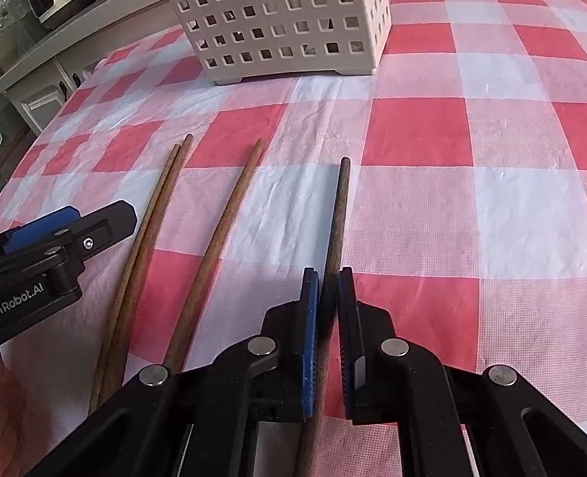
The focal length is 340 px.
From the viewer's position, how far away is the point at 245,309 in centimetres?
14.2

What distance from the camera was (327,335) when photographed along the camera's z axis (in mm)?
123

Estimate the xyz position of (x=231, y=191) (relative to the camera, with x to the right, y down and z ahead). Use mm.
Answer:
(-34, -25, 183)

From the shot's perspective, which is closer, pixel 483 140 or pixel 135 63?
pixel 483 140

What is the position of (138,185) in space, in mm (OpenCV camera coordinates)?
(-106, -33, 216)

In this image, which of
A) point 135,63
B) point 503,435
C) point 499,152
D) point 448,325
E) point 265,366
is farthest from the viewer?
point 135,63

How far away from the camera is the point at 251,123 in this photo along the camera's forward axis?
213 millimetres

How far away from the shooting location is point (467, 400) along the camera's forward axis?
0.07 m

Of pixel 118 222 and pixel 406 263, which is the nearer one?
pixel 406 263

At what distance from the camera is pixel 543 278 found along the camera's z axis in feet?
0.35

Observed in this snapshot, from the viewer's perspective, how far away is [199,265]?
16.2 centimetres

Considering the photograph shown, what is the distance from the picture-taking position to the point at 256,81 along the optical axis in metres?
0.24

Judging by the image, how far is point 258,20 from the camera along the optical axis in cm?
19.4

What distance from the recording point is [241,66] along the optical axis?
0.23 m

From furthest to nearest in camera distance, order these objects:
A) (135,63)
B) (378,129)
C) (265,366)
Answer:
(135,63) > (378,129) > (265,366)

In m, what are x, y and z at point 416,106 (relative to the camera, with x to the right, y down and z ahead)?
(0.070, -0.074, 0.178)

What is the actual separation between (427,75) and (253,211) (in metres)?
0.14

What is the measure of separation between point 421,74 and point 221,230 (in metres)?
0.16

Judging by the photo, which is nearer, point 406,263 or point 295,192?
point 406,263

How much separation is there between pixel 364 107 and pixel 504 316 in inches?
5.51

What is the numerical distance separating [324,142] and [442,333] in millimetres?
117

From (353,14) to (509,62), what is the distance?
0.11 meters
